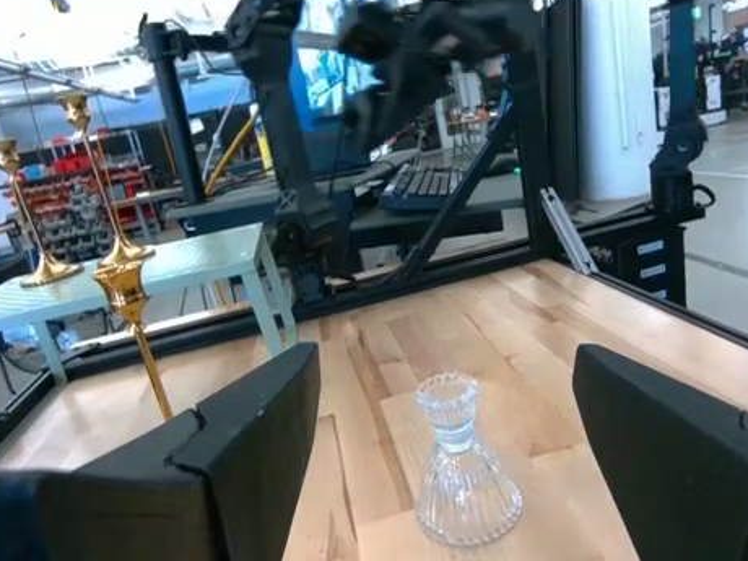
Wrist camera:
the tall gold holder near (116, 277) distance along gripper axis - 0.211m
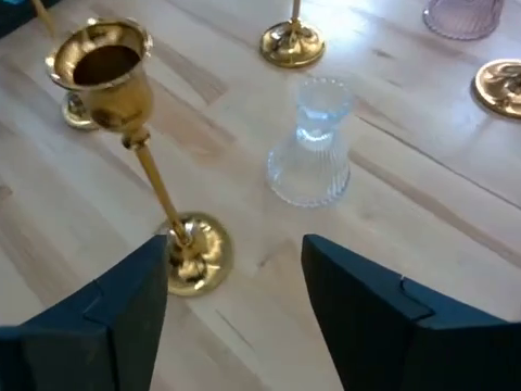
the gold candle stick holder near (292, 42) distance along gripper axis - 0.289m
